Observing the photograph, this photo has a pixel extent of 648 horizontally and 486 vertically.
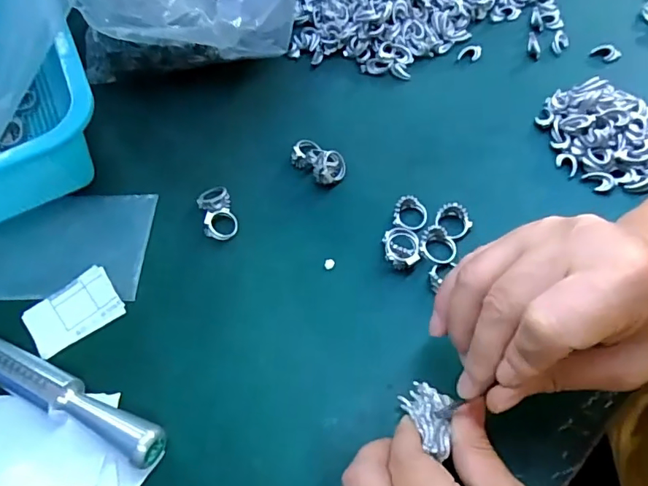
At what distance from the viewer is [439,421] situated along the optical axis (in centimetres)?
24.3

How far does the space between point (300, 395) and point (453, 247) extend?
0.423ft

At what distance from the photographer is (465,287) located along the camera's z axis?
219mm

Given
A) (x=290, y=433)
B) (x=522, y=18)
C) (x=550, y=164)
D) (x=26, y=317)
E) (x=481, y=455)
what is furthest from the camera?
(x=522, y=18)

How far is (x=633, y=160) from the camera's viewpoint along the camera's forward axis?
0.327m

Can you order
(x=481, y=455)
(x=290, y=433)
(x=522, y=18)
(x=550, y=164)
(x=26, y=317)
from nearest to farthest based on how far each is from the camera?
1. (x=481, y=455)
2. (x=290, y=433)
3. (x=26, y=317)
4. (x=550, y=164)
5. (x=522, y=18)

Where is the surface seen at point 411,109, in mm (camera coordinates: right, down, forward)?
(66, -100, 378)

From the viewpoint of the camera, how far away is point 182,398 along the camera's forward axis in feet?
0.923

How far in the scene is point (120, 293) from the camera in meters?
0.314

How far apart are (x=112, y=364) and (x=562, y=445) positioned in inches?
9.83

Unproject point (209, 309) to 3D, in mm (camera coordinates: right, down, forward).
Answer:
(-69, 40, 305)

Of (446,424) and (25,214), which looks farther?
(25,214)

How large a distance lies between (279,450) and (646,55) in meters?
0.386

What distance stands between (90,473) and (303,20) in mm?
369

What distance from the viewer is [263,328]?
0.978 feet

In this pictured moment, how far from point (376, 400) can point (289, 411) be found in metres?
0.048

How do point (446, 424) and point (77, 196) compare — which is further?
point (77, 196)

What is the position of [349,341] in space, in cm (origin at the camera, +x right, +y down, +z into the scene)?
(1.5, 5.7, 29.0)

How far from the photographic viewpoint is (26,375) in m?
0.274

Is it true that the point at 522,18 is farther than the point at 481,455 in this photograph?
Yes

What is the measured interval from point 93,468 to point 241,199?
180 millimetres

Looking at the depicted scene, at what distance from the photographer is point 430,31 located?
0.402 meters

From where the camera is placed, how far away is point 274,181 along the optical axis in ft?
1.171
